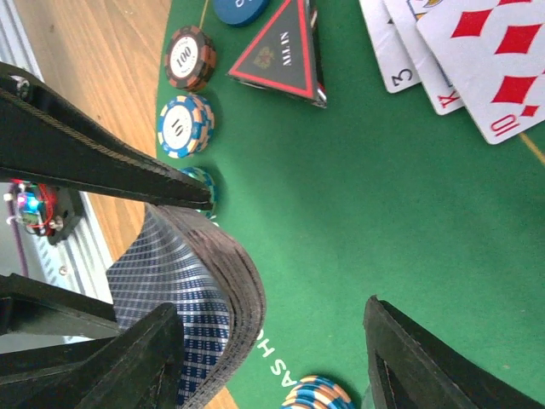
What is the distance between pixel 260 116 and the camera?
0.199m

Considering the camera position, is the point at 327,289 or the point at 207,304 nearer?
the point at 207,304

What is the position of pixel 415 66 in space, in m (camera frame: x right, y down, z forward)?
(0.062, -0.061, 0.144)

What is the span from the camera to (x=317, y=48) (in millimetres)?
172

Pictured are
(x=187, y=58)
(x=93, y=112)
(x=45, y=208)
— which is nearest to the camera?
(x=187, y=58)

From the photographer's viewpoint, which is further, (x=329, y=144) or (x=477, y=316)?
(x=329, y=144)

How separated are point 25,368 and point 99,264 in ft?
0.799

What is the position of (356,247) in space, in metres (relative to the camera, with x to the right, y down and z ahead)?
(0.042, 0.021, 0.168)

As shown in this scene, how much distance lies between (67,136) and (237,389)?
0.643 feet

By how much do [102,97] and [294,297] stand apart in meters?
0.251

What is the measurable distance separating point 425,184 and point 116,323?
13.9cm

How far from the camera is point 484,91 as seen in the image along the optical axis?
0.426 ft

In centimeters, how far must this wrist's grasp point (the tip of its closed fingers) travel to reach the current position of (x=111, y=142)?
7.7

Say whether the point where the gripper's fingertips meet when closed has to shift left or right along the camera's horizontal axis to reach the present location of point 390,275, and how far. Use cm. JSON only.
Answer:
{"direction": "right", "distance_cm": 5.5}

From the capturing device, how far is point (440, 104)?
14.1 centimetres

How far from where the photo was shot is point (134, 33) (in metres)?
0.271

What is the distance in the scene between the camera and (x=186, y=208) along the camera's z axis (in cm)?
10.1

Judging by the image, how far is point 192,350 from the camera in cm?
9.1

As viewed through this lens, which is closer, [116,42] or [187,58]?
[187,58]

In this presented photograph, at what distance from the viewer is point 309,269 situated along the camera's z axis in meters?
0.183

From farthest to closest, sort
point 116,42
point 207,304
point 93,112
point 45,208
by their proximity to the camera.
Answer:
1. point 45,208
2. point 93,112
3. point 116,42
4. point 207,304

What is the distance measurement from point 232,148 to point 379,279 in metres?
0.117

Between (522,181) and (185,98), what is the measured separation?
18.4 centimetres

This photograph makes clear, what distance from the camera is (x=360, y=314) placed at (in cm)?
16.7

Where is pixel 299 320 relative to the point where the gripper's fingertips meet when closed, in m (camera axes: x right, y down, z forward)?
(0.014, 0.032, 0.093)

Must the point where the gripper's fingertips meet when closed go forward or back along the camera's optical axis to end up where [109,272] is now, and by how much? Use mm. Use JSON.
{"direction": "forward", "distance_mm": 45}

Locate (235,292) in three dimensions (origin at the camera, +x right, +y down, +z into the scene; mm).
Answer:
(-10, 21, 83)
